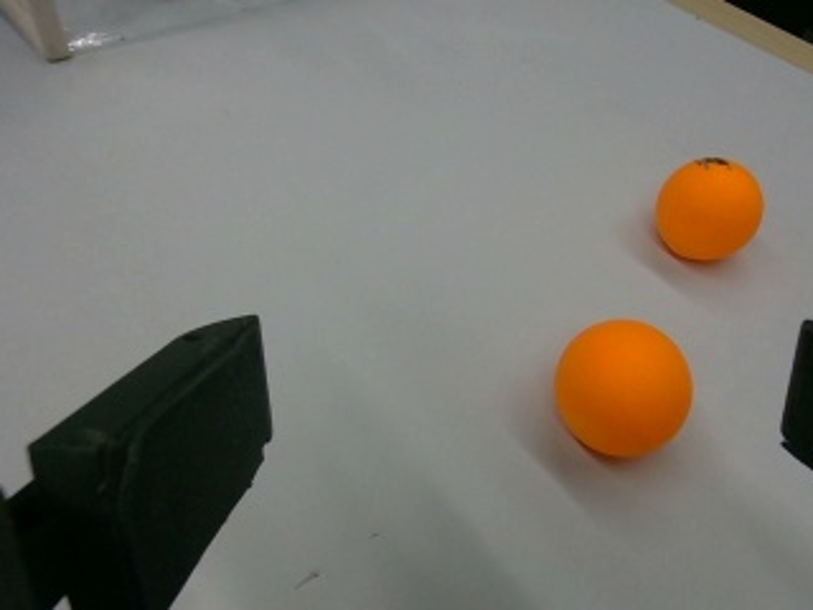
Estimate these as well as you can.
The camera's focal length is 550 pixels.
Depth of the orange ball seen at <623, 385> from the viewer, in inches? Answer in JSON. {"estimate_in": 5.9}
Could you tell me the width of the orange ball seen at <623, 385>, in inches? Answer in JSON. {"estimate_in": 1.5}
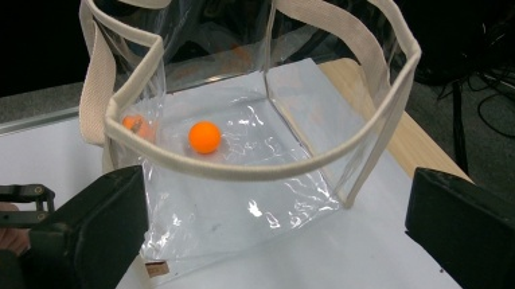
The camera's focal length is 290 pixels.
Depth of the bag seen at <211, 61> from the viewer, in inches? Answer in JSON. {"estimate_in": 14.7}
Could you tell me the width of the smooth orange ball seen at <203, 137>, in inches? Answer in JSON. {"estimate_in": 1.6}
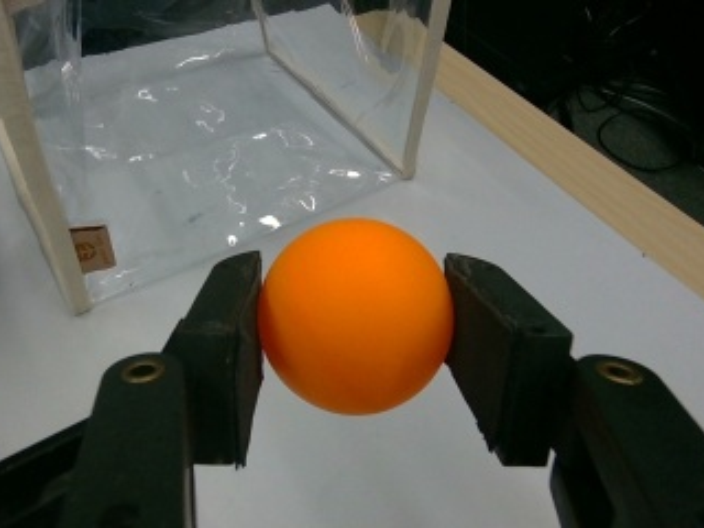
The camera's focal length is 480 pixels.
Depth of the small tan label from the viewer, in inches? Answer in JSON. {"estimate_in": 9.6}
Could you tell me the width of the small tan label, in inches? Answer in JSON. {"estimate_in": 0.7}
